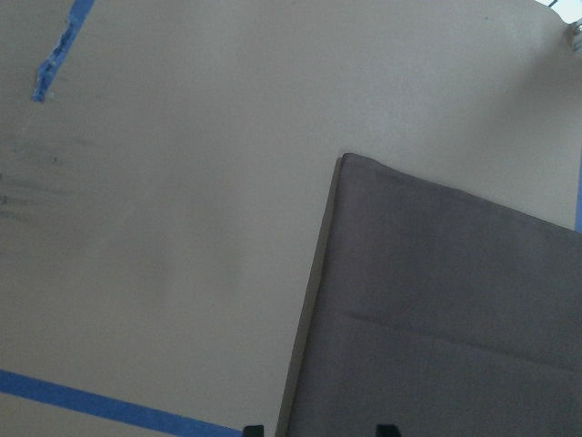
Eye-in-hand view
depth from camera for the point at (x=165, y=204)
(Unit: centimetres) 25.0
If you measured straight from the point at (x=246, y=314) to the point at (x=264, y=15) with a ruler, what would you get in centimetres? 20.5
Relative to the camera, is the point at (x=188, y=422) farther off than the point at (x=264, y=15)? No.
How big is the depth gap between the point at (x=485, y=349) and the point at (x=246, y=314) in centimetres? 4.2
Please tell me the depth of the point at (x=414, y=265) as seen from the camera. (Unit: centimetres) 29.0
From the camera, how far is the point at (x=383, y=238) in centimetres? 28.8
